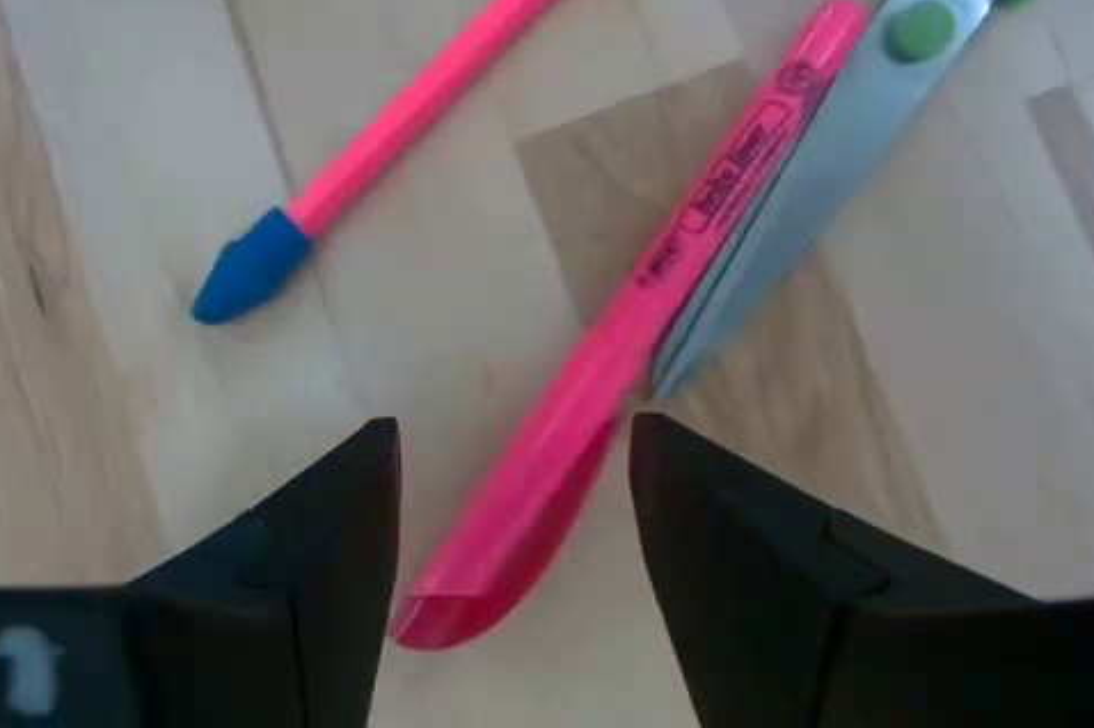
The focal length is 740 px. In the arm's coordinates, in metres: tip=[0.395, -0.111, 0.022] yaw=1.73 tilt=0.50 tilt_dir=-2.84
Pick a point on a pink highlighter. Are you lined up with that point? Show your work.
Pink highlighter: at (488, 564)
Spot straight below the gripper: (523, 450)
Offset right in the image ≈ -0.007 m
Offset up in the image ≈ -0.019 m
Image right, in the arm's axes = (cos(yaw), sin(yaw)) = (cos(1.73), sin(1.73)) = (-0.159, 0.987)
Image up, in the arm's axes = (-sin(yaw), cos(yaw)) = (-0.987, -0.159)
Move = offset right × image right + offset up × image up = -0.007 × (-0.159, 0.987) + (-0.019) × (-0.987, -0.159) = (0.020, -0.004) m
New position = tip + move = (0.395, -0.111) + (0.020, -0.004) = (0.415, -0.115) m
Distance to move = √(0.020² + (-0.004)²) = 0.02040 m
Lined up (within 0.02 m)? 0.02040 ≥ 0.02, so no
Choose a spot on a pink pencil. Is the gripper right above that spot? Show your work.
Pink pencil: at (259, 259)
Spot straight below the gripper: (523, 450)
Offset right in the image ≈ -0.048 m
Offset up in the image ≈ 0.034 m
Image right, in the arm's axes = (cos(yaw), sin(yaw)) = (cos(1.73), sin(1.73)) = (-0.159, 0.987)
Image up, in the arm's axes = (-sin(yaw), cos(yaw)) = (-0.987, -0.159)
Move = offset right × image right + offset up × image up = -0.048 × (-0.159, 0.987) + 0.034 × (-0.987, -0.159) = (-0.026, -0.053) m
New position = tip + move = (0.395, -0.111) + (-0.026, -0.053) = (0.369, -0.164) m
Distance to move = √((-0.026)² + (-0.053)²) = 0.059 m
Lined up (within 0.02 m)? 0.059 ≥ 0.02, so no
